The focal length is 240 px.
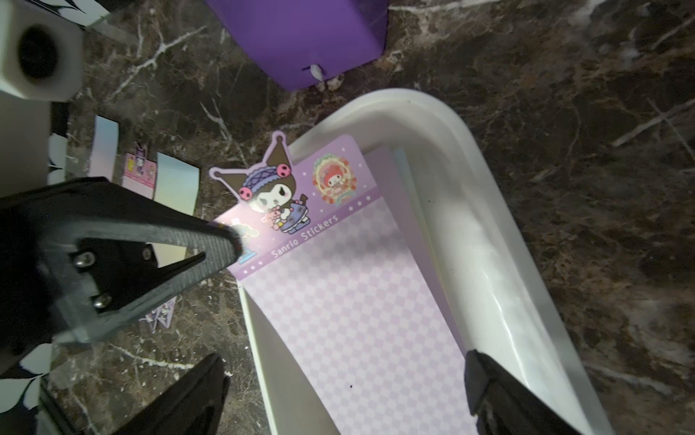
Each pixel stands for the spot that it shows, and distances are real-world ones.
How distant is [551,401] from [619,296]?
0.066 metres

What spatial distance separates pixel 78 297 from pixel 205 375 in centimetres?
8.5

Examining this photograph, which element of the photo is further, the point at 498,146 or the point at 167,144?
the point at 167,144

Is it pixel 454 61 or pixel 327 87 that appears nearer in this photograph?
pixel 454 61

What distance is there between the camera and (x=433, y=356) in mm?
149

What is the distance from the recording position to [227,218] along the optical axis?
13.3 cm

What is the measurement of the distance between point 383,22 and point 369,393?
0.820 feet

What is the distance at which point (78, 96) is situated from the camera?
49.0 centimetres

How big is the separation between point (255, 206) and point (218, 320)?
211mm

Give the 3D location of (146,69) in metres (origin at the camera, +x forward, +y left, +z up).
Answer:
(0.369, 0.300, 0.218)

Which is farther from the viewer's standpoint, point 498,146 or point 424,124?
point 498,146

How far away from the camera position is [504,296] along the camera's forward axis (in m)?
0.150

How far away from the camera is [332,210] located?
13.7cm

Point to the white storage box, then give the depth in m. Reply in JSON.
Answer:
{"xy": [433, 109], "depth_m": 0.116}

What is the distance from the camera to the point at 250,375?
0.259 metres

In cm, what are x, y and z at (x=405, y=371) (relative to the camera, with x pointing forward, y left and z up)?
(15.1, -3.8, -8.5)

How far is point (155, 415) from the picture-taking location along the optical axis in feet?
0.209

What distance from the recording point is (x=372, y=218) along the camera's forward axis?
0.139 metres
